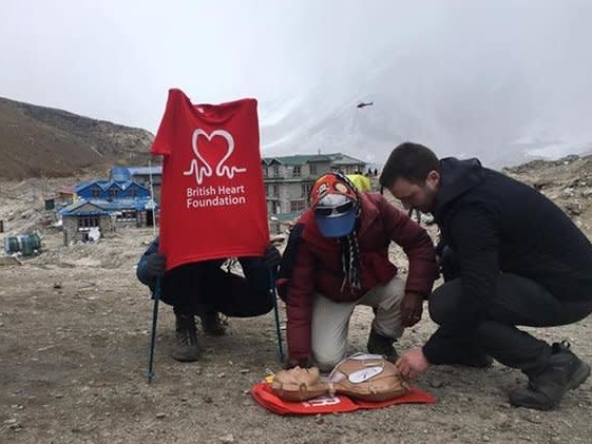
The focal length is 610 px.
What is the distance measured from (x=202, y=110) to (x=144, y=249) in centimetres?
928

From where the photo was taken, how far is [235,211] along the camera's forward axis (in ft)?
13.8

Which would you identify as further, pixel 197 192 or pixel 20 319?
pixel 20 319

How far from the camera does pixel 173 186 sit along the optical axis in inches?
156

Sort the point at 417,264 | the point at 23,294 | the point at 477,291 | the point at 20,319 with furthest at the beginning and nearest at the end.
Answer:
the point at 23,294 → the point at 20,319 → the point at 417,264 → the point at 477,291

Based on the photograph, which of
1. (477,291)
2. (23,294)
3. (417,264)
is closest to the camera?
(477,291)

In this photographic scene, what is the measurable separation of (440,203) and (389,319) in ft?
3.98

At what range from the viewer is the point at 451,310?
11.4ft

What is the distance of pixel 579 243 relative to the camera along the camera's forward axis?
138 inches

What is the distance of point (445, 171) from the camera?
11.3 feet

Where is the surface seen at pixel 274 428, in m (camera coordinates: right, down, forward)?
(-0.11, 1.11, 3.26)

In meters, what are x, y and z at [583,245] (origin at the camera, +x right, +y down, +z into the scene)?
(1.65, 0.13, 3.50)

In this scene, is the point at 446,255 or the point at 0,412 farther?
the point at 446,255

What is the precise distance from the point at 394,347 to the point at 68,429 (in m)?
2.46

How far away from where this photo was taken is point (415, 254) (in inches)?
159

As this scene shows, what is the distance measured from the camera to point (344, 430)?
126 inches

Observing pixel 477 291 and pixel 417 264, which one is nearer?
pixel 477 291

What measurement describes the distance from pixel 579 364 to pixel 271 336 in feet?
8.21

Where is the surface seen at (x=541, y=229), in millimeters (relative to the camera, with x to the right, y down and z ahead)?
(1371, 41, 3399)

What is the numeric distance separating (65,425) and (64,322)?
249 cm

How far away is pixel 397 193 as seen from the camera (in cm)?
350

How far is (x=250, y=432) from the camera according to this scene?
321 centimetres

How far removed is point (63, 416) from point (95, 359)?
1.08 meters
